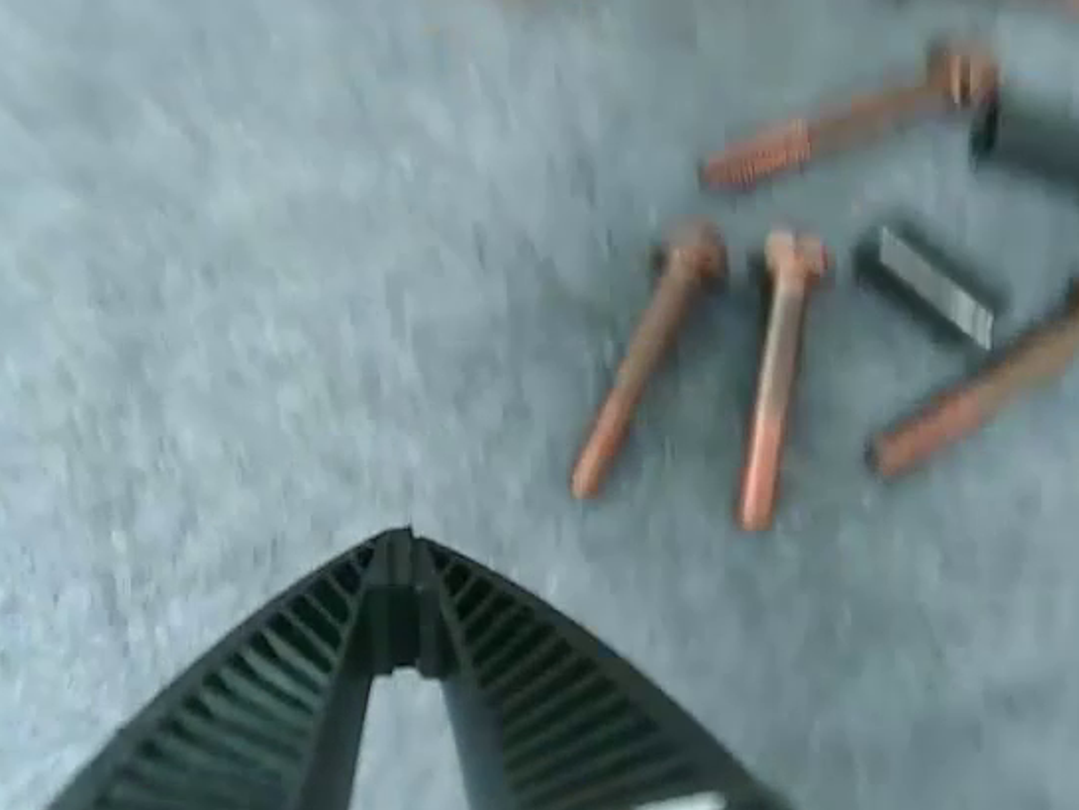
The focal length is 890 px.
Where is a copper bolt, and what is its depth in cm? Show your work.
Location: (693, 260)
Opposite edges: (574, 465), (714, 228)
Size in the image = sqrt((714 - 574)^2 + (465 - 228)^2) = 275 px
True size: about 7.1 cm
Distance = focal length * true size / size in the image = 890 * 7.1 / 275 = 23.0 cm
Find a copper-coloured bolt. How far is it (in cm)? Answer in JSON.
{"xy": [961, 78], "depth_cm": 22.3}
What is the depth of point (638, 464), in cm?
22.8
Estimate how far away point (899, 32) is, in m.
0.24
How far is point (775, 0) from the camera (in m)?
0.24
